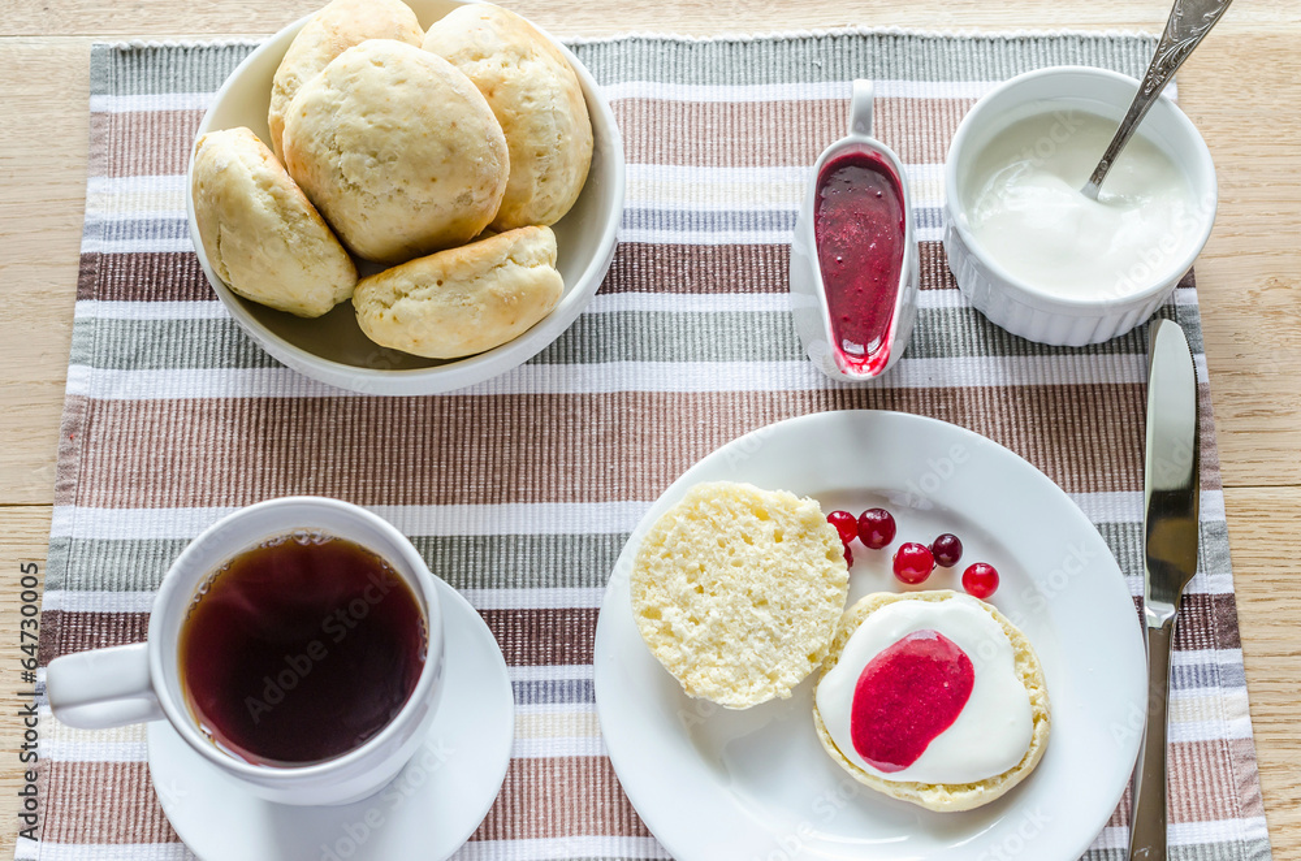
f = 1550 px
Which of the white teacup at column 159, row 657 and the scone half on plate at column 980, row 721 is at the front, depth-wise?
white teacup
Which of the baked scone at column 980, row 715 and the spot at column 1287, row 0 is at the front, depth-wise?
baked scone at column 980, row 715
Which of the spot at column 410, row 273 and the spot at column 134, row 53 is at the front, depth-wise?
spot at column 410, row 273
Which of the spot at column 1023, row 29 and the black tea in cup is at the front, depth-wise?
black tea in cup
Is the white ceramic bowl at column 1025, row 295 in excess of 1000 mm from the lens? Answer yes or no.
no
